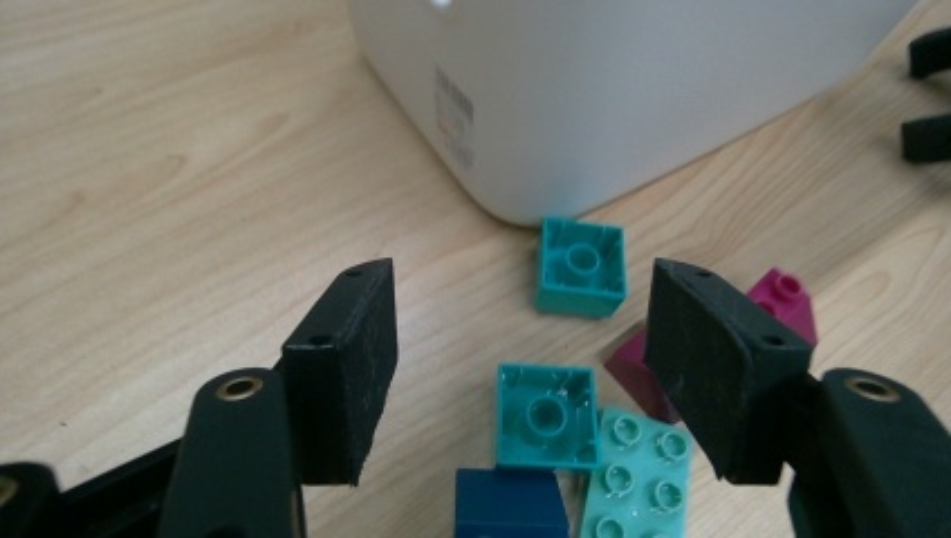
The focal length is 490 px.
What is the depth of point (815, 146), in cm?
25.5
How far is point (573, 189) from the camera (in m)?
0.18
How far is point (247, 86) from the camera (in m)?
0.25
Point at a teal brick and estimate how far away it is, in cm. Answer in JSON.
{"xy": [543, 413], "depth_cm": 15.8}
